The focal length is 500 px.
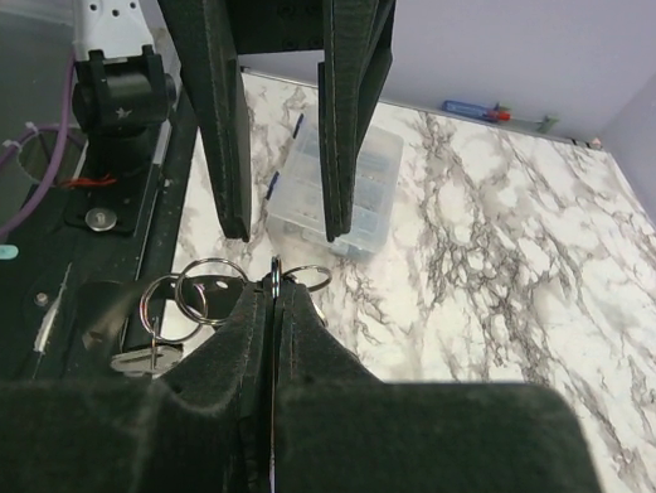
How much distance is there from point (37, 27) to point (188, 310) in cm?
48.8

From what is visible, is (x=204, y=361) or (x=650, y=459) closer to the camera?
(x=204, y=361)

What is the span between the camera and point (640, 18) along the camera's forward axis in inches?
29.65

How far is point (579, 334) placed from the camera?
23.59 inches

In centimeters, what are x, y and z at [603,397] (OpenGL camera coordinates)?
(30.0, -16.4, -55.4)

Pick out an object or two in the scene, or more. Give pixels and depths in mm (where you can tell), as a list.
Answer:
- clear plastic box (373, 187)
- keyring (276, 271)
- flat key (135, 362): 427 mm

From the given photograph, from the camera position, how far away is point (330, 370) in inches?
3.21

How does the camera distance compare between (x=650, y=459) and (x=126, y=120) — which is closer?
(x=126, y=120)

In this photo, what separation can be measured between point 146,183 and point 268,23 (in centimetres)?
41.3

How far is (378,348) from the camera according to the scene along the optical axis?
1.659 feet

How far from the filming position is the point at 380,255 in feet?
1.908

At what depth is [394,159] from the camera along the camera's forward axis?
63.0 cm

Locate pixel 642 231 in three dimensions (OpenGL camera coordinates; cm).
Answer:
(47.7, 2.3, -76.7)

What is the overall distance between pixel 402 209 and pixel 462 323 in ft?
0.537

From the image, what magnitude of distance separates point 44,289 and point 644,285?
734mm

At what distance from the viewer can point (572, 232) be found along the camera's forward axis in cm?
71.3

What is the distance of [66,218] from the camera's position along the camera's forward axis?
1.589 feet

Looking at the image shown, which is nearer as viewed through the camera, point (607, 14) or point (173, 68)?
point (173, 68)
